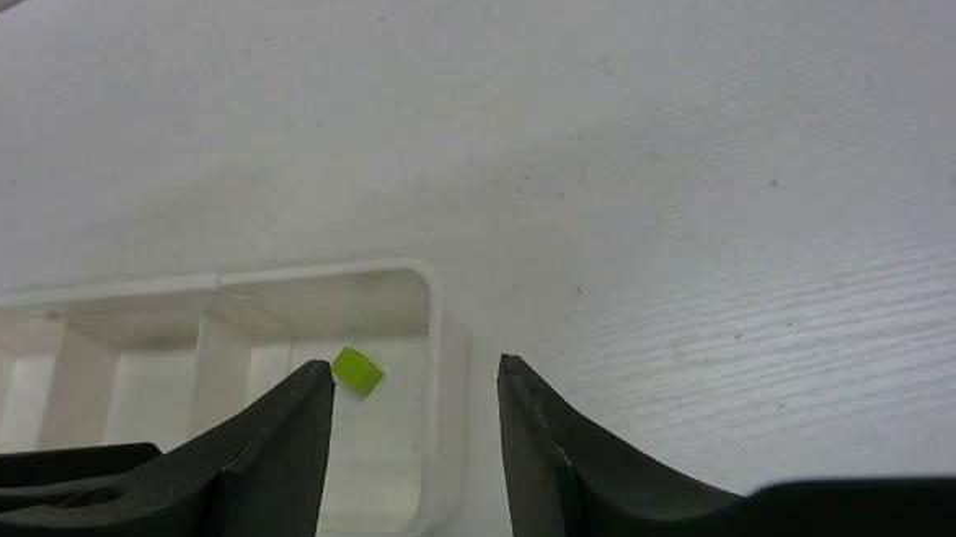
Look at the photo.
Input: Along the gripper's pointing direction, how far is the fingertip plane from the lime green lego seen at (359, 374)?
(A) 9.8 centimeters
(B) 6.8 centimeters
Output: (B) 6.8 centimeters
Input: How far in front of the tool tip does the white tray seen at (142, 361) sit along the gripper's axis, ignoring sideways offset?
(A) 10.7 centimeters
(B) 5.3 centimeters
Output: (A) 10.7 centimeters
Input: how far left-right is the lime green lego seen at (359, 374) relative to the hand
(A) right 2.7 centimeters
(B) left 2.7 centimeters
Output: (B) left 2.7 centimeters
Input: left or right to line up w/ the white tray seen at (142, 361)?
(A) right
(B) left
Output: (B) left
